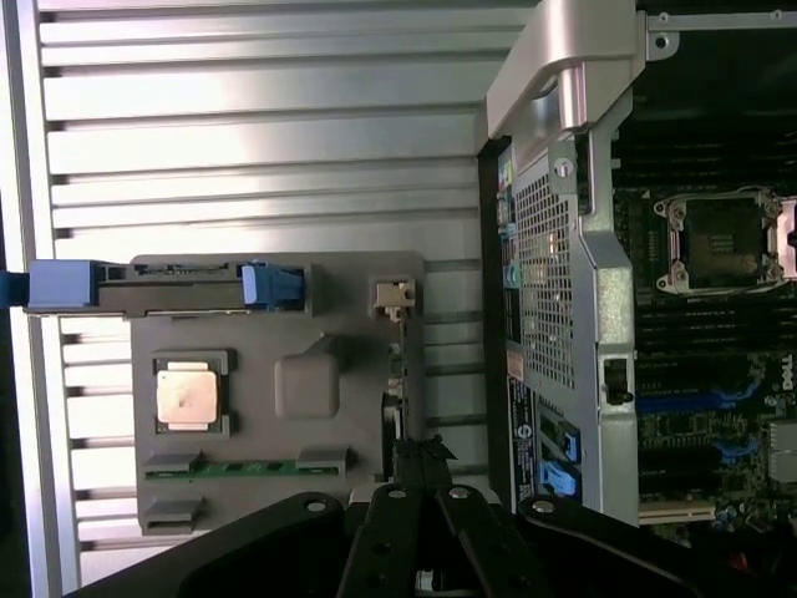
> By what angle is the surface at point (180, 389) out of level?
About 4°.
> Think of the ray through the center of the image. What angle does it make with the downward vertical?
About 1°.
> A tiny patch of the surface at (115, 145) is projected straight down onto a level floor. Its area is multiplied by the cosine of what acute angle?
About 0°.
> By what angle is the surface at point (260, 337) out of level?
About 5°.
